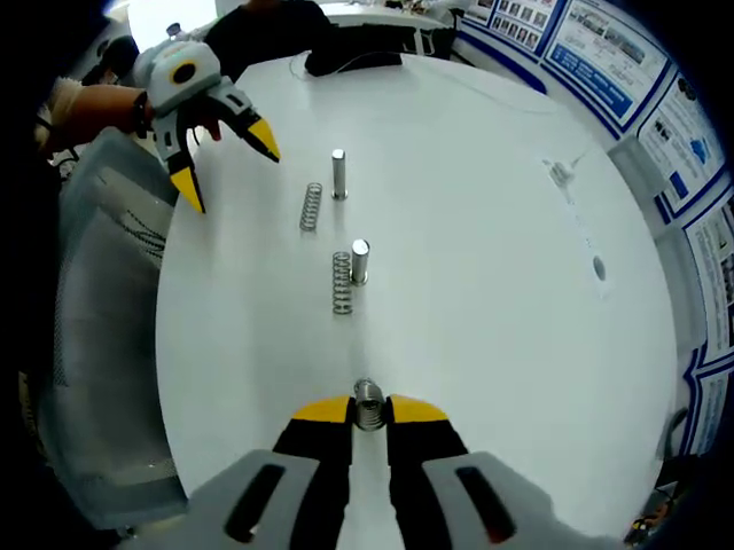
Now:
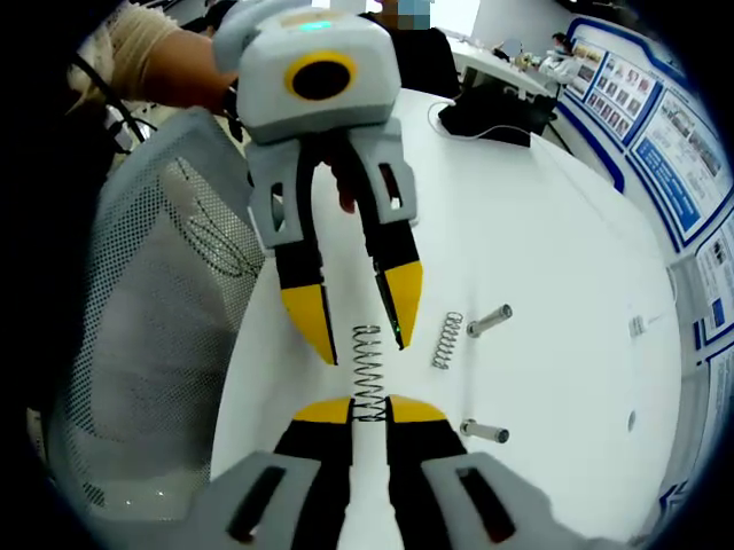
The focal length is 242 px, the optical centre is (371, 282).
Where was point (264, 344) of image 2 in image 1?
[179, 268]
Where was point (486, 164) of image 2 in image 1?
[351, 86]
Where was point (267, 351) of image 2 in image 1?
[182, 272]
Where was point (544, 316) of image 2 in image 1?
[423, 173]
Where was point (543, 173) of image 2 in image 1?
[416, 79]
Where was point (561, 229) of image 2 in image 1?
[437, 111]
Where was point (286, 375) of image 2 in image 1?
[196, 283]
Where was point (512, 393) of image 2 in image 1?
[402, 240]
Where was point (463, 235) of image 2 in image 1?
[324, 137]
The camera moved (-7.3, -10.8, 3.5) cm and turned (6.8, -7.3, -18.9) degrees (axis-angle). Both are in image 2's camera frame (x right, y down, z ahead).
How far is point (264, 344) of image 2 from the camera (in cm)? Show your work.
In image 1: (179, 268)
Lens distortion: too large to triangulate
Depth by eye ≈ 19.7 cm
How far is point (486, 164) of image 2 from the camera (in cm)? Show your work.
In image 1: (351, 86)
Lens distortion: too large to triangulate
Depth by eye ≈ 34.0 cm
